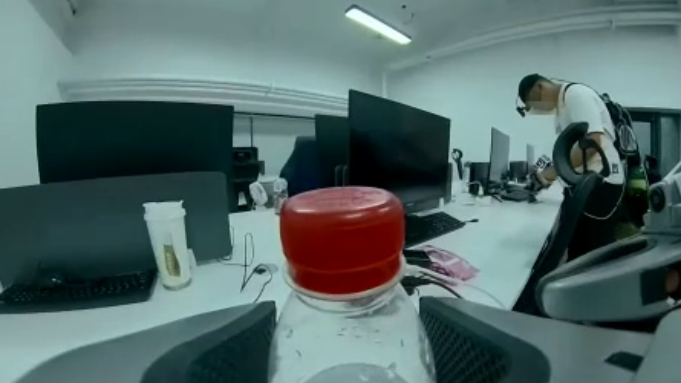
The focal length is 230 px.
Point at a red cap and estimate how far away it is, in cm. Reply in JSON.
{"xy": [338, 235], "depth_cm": 6.1}
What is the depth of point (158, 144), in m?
0.561
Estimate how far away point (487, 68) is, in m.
3.041
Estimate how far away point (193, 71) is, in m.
2.464
